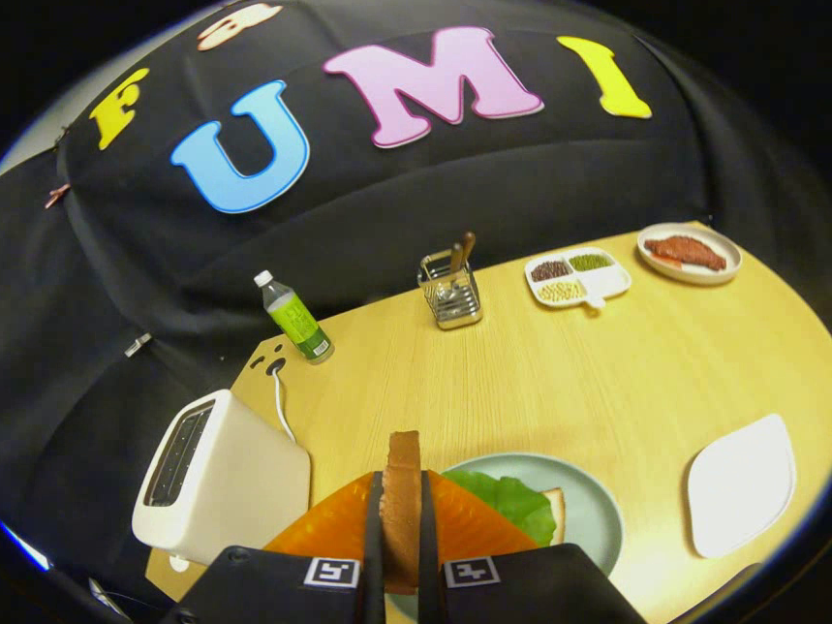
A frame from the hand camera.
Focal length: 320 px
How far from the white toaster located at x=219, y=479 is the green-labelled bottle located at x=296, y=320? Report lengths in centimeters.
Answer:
36.9cm
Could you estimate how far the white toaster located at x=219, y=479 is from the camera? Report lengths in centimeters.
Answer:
20.2cm
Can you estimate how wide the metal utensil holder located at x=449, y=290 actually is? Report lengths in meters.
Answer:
0.080m
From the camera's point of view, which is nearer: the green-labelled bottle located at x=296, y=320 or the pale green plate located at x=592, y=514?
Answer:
The pale green plate
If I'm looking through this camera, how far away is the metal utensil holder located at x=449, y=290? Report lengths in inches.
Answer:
18.0in
